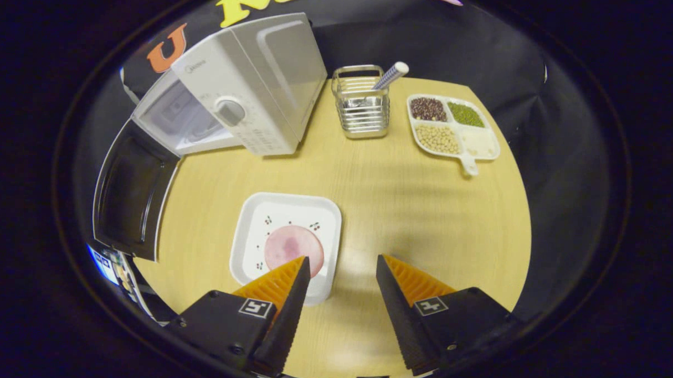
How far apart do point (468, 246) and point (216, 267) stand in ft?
1.196

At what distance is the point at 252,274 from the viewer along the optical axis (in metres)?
0.199

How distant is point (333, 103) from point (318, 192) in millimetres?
219

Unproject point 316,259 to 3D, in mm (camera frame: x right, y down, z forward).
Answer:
(-24, 94, 195)

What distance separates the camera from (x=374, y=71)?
1.314 ft

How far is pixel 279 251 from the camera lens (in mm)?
209

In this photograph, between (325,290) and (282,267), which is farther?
(325,290)

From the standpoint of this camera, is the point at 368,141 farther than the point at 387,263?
Yes

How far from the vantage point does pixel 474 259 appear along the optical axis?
6.20 inches

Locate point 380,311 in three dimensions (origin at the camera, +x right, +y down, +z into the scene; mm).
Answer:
(52, 160, 155)

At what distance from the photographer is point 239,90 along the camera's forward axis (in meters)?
0.124

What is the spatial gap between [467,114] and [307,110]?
0.956 ft

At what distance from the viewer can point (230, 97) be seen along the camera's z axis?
0.130 meters

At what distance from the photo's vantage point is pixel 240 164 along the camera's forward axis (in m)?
0.292

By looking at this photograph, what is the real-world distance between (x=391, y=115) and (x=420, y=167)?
0.124 meters

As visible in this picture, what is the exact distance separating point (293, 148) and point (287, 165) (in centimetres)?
4.2

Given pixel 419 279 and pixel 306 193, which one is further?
pixel 306 193

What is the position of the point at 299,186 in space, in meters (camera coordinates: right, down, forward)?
(-0.051, -0.004, 0.247)

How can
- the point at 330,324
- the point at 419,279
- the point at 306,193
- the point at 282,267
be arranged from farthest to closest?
the point at 306,193
the point at 330,324
the point at 282,267
the point at 419,279

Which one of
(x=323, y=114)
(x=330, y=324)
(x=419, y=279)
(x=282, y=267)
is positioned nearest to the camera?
(x=419, y=279)

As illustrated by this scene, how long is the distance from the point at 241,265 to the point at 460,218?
0.304 metres

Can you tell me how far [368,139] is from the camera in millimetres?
262

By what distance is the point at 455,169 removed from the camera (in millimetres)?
214
